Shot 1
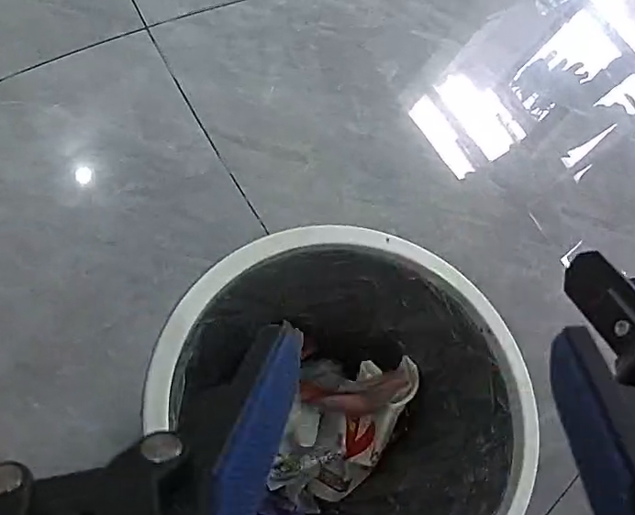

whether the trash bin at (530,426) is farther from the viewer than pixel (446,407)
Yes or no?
No

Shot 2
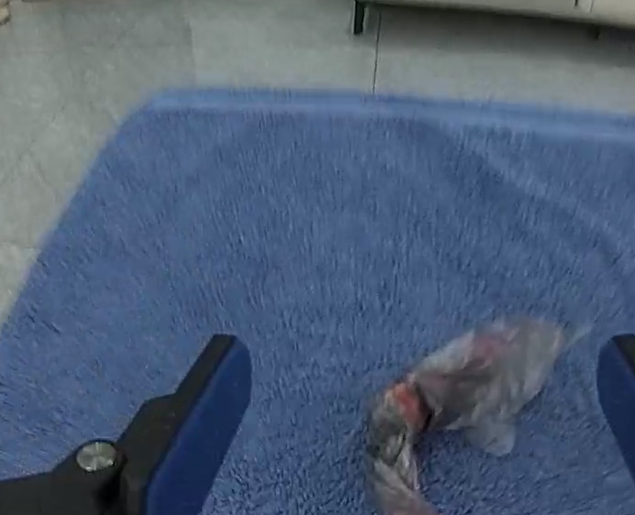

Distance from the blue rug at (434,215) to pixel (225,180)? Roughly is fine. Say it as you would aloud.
Twelve centimetres

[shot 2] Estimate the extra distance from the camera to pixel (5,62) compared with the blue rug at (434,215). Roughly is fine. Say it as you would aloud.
One hundred twenty-two centimetres

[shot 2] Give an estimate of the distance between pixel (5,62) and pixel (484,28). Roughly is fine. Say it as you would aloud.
One hundred fifty-one centimetres

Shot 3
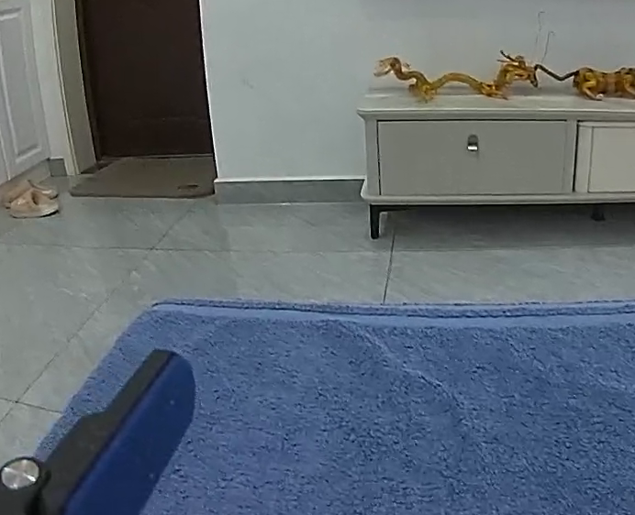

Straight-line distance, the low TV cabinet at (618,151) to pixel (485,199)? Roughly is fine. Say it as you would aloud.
Forty-three centimetres

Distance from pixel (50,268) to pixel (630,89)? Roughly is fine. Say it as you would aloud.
One hundred ninety-seven centimetres

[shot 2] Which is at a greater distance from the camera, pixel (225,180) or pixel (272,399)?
Pixel (225,180)

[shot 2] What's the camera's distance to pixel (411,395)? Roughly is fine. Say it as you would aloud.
Twenty-one centimetres

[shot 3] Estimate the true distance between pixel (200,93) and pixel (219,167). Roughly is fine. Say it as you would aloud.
Sixty-six centimetres

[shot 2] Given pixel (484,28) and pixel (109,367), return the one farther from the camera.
Pixel (484,28)

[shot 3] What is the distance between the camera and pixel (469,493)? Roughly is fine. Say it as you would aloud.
Thirty-two centimetres

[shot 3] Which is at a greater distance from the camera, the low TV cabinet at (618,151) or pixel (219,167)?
Pixel (219,167)

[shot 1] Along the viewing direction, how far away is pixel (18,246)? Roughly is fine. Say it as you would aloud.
Fifty-four centimetres

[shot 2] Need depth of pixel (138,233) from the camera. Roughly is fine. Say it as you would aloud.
Twenty-nine centimetres

